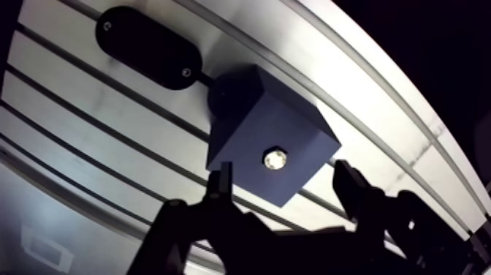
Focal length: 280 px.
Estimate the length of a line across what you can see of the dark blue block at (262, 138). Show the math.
Real size ≈ 11.0 cm
Opposite edges: (208, 100), (313, 174)
Apparent size = √((313 − 208)² + (174 − 100)²) = 128 px
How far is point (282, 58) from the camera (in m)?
0.239
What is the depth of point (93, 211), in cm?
32.5
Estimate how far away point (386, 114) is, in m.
0.264
